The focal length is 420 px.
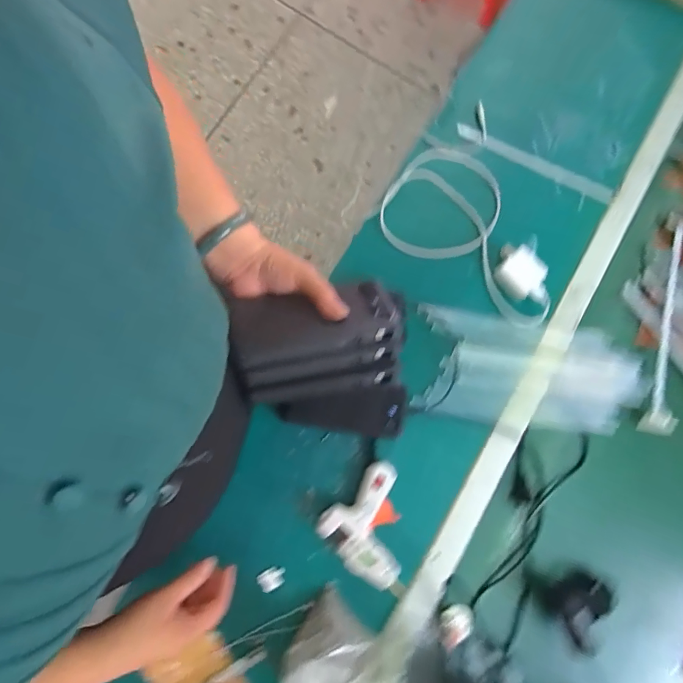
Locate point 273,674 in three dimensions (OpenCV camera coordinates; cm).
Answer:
(-7.9, 38.5, 49.5)

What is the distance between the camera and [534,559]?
57.0 cm

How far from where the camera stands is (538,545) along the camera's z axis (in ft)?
1.874

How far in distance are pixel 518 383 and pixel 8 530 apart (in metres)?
0.549

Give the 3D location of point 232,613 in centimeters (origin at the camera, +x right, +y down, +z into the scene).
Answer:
(-13.1, 32.7, 51.2)

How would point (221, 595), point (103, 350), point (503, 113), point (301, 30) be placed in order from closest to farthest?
1. point (103, 350)
2. point (221, 595)
3. point (503, 113)
4. point (301, 30)

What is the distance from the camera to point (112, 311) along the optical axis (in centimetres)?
16.4

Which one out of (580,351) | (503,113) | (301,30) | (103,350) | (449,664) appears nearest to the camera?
(103,350)

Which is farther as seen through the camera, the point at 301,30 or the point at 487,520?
the point at 301,30

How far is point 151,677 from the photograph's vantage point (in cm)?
48.8

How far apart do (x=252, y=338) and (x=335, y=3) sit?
157.7 centimetres

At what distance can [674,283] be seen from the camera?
61.3 cm

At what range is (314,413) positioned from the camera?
54.7cm

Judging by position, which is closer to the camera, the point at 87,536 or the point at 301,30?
the point at 87,536

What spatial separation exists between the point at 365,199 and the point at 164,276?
1271mm

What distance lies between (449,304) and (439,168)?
0.653 ft

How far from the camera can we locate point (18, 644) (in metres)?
0.174

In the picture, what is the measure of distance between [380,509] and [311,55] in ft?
4.903

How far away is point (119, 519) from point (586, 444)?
0.578m

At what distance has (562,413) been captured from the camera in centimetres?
57.4

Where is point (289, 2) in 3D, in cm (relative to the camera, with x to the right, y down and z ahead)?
(-17.9, -117.1, 142.3)

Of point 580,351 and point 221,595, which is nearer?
point 221,595

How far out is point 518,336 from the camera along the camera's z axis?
0.582 meters
